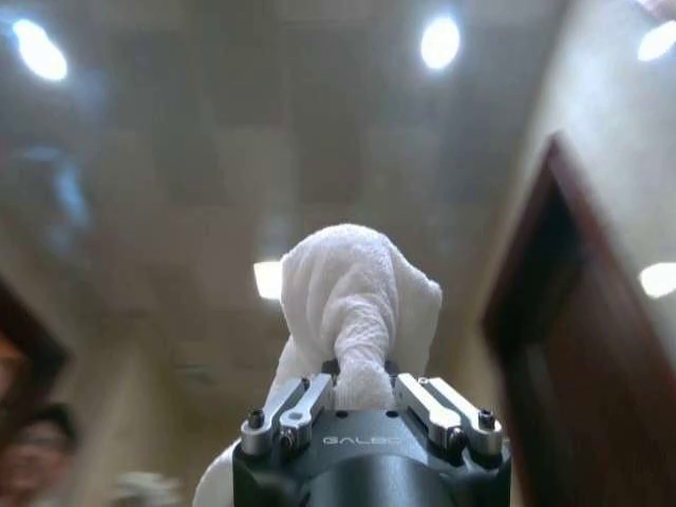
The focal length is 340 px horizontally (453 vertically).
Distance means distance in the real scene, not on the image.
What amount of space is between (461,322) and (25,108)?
6.326ft

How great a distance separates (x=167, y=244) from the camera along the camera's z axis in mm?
1505

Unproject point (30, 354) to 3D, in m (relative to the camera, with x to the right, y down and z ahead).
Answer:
(-1.469, 0.329, 1.597)

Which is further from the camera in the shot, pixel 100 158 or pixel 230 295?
pixel 230 295

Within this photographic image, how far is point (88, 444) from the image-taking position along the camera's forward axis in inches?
62.20

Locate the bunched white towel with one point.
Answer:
(354,302)

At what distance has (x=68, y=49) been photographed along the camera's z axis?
1064 millimetres

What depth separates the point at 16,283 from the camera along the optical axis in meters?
1.44

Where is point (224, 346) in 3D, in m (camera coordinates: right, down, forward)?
(-0.663, 0.365, 1.928)

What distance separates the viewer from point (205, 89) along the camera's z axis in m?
1.12

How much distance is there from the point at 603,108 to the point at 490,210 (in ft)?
1.80

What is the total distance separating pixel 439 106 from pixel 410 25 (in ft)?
0.74

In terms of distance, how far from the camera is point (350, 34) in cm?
102.9

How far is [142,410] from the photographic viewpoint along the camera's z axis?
1844mm

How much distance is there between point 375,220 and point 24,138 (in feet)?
4.34

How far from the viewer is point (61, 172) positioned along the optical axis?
1.31 metres

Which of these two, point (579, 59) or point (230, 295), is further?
point (230, 295)

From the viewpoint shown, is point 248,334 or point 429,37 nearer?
point 429,37
